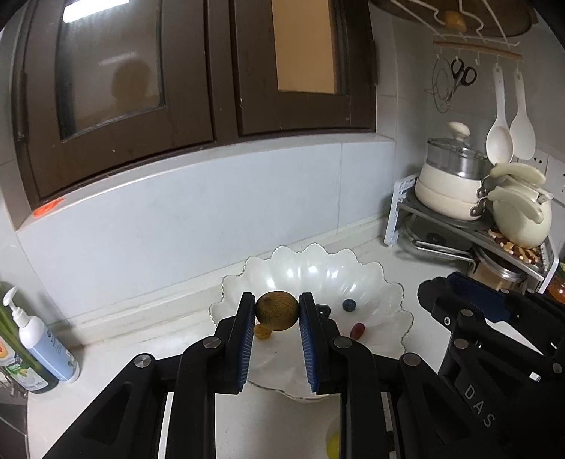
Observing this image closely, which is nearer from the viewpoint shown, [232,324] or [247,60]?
[232,324]

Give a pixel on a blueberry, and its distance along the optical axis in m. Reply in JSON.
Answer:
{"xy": [349, 304], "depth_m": 0.357}

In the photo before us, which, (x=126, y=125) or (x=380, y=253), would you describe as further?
(x=380, y=253)

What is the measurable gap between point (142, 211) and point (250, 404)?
302 mm

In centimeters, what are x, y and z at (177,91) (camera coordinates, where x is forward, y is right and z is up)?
(29.1, -16.3, 22.1)

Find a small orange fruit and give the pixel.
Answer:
(262, 331)

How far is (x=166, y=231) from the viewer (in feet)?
1.028

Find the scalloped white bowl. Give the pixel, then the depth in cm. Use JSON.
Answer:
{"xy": [358, 271], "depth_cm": 38.5}

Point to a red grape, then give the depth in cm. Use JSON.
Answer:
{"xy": [357, 330], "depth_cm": 30.9}

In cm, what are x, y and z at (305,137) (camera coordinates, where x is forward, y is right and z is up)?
(42.4, 4.6, 18.0)

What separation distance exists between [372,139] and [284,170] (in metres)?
0.250

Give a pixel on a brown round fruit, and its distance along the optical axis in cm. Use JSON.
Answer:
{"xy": [277, 310], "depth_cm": 10.9}

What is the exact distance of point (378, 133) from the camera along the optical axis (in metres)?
0.521

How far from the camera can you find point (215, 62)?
0.969 ft

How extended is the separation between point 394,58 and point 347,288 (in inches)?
20.88

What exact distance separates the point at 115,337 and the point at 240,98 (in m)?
0.483

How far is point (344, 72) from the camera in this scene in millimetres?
426

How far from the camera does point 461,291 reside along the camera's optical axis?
111 millimetres

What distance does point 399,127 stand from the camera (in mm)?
470

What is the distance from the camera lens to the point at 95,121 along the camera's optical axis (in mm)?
246

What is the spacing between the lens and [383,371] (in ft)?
0.201

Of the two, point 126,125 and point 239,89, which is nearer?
point 126,125
